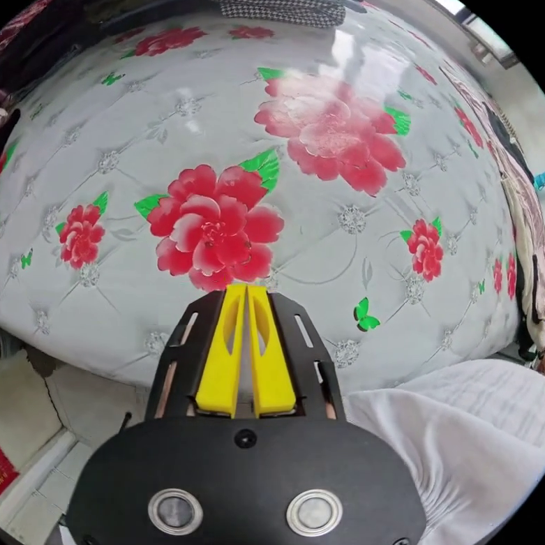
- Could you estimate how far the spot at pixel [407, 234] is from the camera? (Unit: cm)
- Approximately 21.2 cm
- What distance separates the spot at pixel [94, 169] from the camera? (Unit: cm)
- Approximately 15.8 cm
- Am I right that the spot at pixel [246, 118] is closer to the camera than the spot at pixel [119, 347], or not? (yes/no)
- No
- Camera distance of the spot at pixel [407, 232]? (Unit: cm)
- Approximately 21.2 cm
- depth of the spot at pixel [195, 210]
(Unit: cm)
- Approximately 17.8 cm
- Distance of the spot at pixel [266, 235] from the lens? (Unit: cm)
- Approximately 18.7 cm
